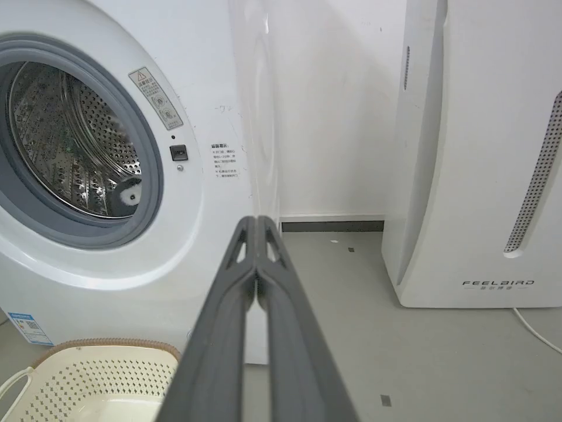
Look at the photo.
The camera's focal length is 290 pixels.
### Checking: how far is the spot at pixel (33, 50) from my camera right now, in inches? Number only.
12.8

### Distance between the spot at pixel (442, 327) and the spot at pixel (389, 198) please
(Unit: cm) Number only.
31.9

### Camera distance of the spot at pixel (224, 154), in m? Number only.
0.366

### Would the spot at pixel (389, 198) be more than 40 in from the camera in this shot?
no

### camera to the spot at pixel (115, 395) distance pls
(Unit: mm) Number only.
557

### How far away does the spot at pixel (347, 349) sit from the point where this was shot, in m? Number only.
0.652

